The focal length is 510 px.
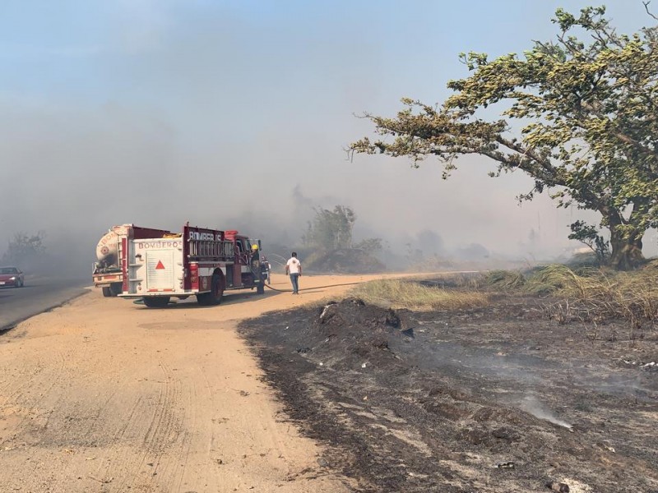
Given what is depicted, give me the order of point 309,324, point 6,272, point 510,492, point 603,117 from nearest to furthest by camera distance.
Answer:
point 510,492
point 309,324
point 603,117
point 6,272

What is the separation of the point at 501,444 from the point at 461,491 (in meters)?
1.09

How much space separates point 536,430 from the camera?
16.2ft

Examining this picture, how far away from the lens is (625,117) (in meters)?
15.8

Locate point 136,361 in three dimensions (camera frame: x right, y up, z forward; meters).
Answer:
(-3.24, -1.95, 8.65)

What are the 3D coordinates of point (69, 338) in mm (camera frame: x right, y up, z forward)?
(-5542, -1976, 10945)

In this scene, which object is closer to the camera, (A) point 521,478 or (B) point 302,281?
(A) point 521,478

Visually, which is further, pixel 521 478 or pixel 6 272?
pixel 6 272

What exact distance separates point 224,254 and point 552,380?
15.3 meters

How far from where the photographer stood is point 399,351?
9227mm

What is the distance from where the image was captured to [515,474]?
405 centimetres

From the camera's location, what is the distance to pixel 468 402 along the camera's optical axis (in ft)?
19.1

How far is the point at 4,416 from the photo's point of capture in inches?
223

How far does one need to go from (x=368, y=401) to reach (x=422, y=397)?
0.67m

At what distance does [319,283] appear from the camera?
3078 centimetres

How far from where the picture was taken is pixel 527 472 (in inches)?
161

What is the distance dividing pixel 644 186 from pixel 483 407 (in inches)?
533

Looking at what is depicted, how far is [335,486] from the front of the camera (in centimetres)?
388

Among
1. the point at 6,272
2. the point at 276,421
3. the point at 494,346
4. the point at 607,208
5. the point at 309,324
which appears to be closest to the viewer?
the point at 276,421

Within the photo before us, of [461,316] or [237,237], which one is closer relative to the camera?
[461,316]

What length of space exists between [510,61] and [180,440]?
46.1 ft

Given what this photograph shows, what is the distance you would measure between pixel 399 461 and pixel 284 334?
7.99m

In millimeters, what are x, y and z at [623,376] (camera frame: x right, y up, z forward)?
(4103, -1819, 7152)
